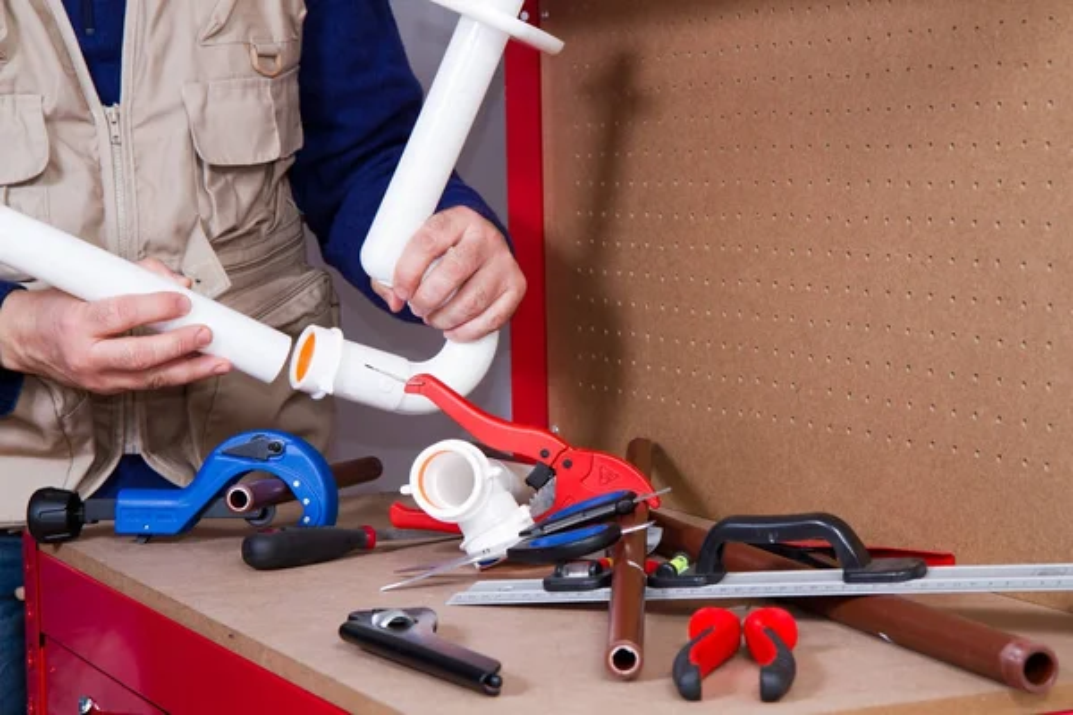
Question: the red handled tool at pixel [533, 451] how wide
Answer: 0.09 m

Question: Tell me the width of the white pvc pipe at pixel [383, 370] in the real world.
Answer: 0.04 m

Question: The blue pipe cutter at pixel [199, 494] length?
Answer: 0.23 m

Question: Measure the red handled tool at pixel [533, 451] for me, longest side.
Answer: 0.19 m

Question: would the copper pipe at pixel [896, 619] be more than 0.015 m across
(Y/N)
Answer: Y

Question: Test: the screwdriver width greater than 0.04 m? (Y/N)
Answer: N

